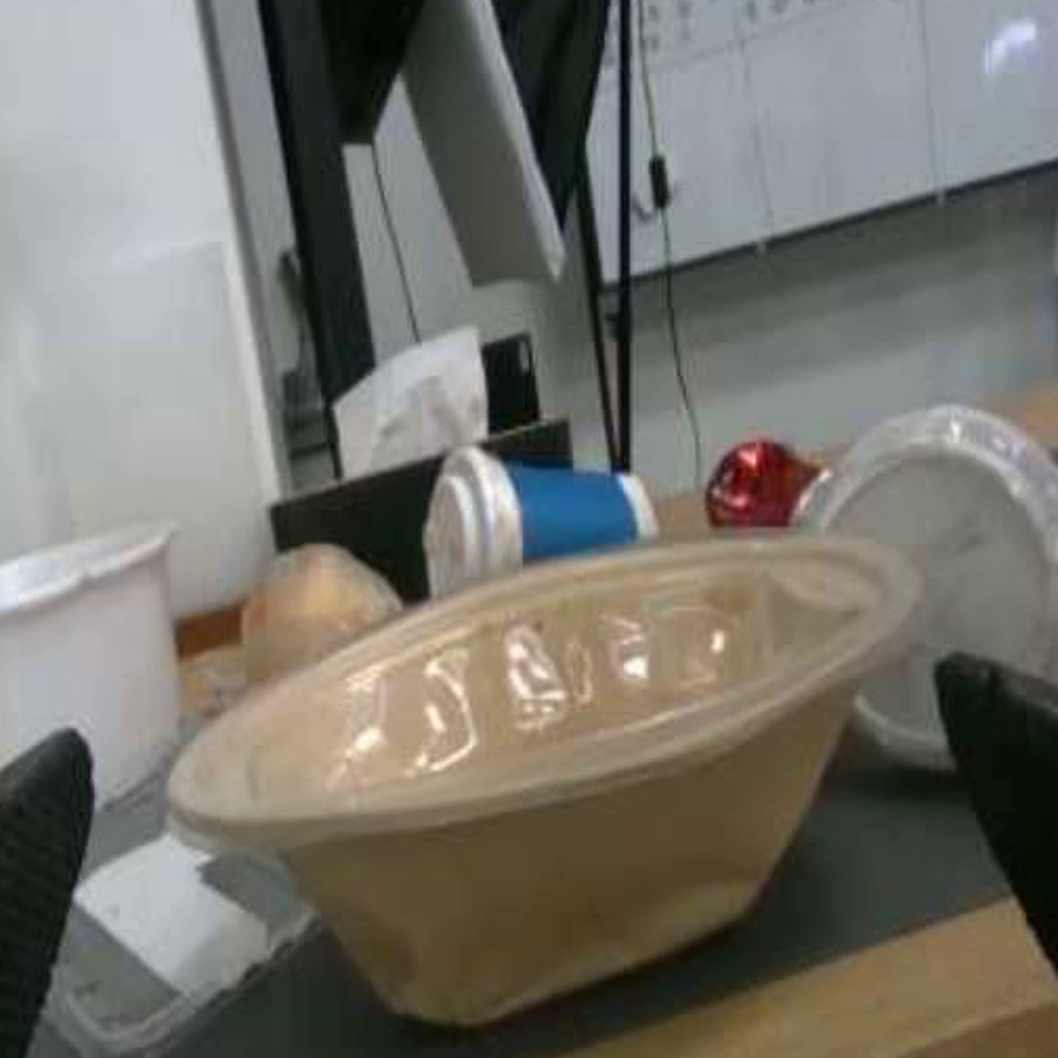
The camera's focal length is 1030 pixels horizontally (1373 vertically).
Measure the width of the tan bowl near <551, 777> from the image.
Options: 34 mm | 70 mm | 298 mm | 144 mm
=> 144 mm
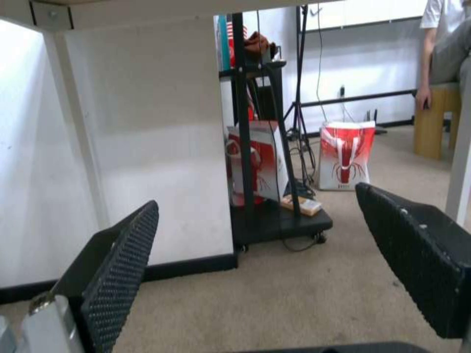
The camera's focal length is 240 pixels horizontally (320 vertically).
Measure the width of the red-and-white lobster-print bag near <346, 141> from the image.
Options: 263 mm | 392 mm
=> 263 mm
